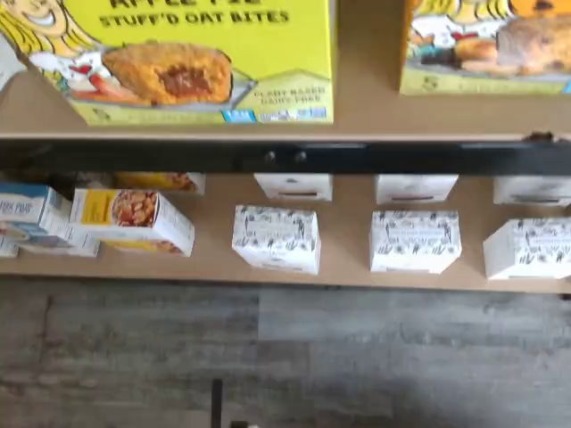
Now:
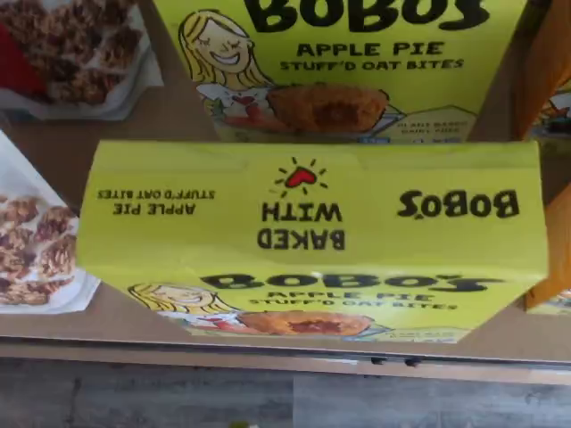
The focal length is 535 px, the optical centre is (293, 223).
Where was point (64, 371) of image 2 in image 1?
[37, 289]
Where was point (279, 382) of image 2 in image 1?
[246, 297]
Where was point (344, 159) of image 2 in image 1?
out of view
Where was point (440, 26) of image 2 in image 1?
out of view
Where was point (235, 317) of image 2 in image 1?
[106, 64]
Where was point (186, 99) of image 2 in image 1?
out of view
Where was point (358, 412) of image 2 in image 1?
[321, 323]
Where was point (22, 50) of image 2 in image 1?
out of view
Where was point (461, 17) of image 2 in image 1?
out of view
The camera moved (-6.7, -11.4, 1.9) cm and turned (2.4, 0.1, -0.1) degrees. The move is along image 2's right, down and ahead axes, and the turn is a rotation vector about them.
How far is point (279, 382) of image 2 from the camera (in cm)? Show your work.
Same point in image 1: (246, 297)
Lens distortion: small
Without the rotation = (246, 297) rotated by (-2.4, -0.1, 0.1) degrees = (245, 320)
Disparity in y = 320 - 382 = -62 px
Pixels from centre = 320 - 223 = 97 px
Depth = (focal length * move down - pixels from centre * move ahead) / disparity = (535 * (-11.4) - 97 * 1.9) / (-62) = (-6099 - 184.3) / (-62) = -6283.3 / (-62) = 101.3 cm
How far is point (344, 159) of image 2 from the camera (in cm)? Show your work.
Same point in image 1: out of view, so can't triangulate
Estimated depth ~ 18.3 cm
